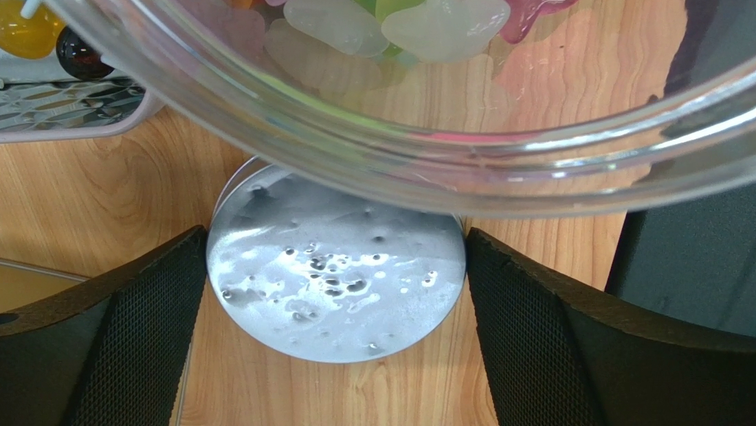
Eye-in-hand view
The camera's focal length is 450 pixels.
Could you say whether the round silver lid located at (337, 281) or the jar located at (410, 126) is closer to the end effector tips?
Options: the jar | the round silver lid
=> the round silver lid
distance from fingertips to the lollipop tin located at (16, 107)?
Options: 2 centimeters | 5 centimeters | 10 centimeters | 20 centimeters
=> 10 centimeters
